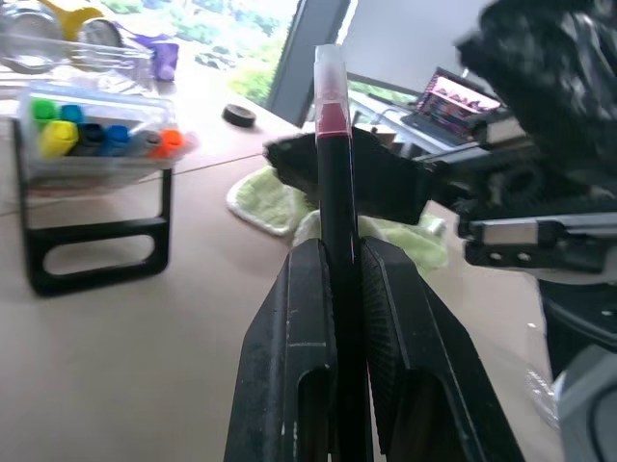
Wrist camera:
Prompt: Which sits further from the lens, point (278,215) or the glossy plastic pen @ (333,192)?
Response: point (278,215)

Prompt: Does point (549,369) appear closer to the camera than point (571,80) in this picture?
Response: no

Prompt: Camera distance of point (608,146) in centimetres? Just the number.
Response: 11.4

Prompt: how far is it point (139,262) to the glossy plastic pen @ (333,192)
Report lengths in centimetres. Just the number.
Response: 19.6

Prompt: Tell me the distance from the viewpoint to point (407,293). Report lengths in centimetres. Just the number.
Response: 6.9

Prompt: Is it point (473,183) or point (139,262) that's farther from the camera?
Response: point (139,262)

Prompt: Give an estimate of the distance between point (549,369) and point (571,80). Report lengths in centimetres. Just the number.
Response: 28.9

Prompt: Please compute the straight-line distance between point (407,293) and point (473,183). Report lengths in centimetres. Just the number.
Response: 10.2

